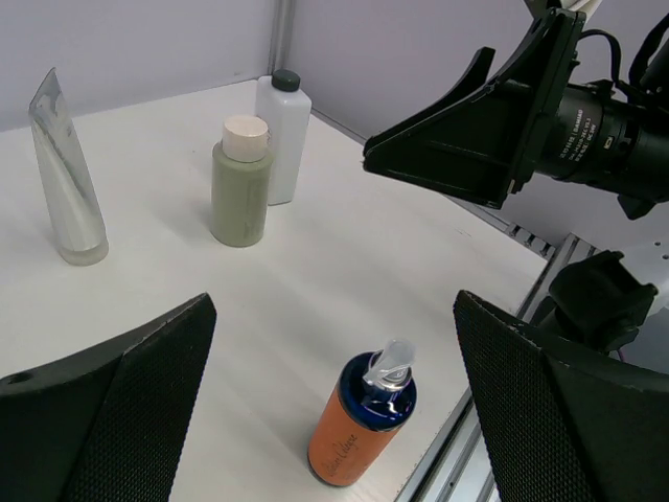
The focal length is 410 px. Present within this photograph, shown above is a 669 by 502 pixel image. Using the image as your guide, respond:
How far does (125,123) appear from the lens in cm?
66.7

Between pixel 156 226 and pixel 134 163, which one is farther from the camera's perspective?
pixel 134 163

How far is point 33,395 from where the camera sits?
64 mm

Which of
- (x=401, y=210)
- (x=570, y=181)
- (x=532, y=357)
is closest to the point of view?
(x=532, y=357)

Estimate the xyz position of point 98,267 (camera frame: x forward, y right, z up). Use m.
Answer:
(0.458, -0.271, -0.014)

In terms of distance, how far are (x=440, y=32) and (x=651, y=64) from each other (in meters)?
0.543

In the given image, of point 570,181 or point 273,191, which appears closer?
point 570,181

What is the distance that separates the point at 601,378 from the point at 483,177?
0.592 ft

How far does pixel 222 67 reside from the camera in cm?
85.3

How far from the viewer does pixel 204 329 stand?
0.140 metres

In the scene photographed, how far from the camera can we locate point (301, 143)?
54.1 centimetres

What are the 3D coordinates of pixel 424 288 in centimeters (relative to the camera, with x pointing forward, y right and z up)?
(55.2, 11.7, -4.6)

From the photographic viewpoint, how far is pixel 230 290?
0.476 meters

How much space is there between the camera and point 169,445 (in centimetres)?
11.3

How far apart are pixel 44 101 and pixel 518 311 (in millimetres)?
582

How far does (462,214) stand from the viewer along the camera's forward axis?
701 millimetres

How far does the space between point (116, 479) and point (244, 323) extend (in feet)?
1.205

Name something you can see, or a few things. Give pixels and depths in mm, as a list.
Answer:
- cream bottle [243, 183]: 452 mm
- grey-white tube [65, 173]: 358 mm
- dark cap [285, 81]: 495 mm
